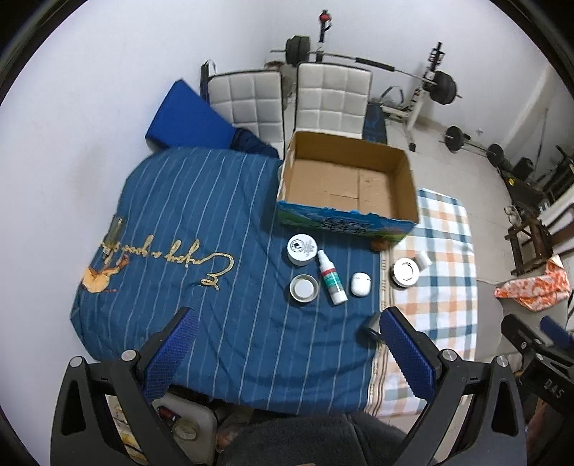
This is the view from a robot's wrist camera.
The actual distance between the spot at pixel (417, 108) and the spot at pixel (178, 112) is close to 1.974 meters.
The z-distance from the camera to the spot at pixel (187, 109) is 0.693 meters.
The picture puts the spot at pixel (214, 171) at a depth of 0.613 meters.
In this image, the depth of the spot at pixel (417, 108) is roughly 1.500 meters.
Of the two, the spot at pixel (406, 239) and the spot at pixel (178, 112), the one nearest the camera is the spot at pixel (406, 239).
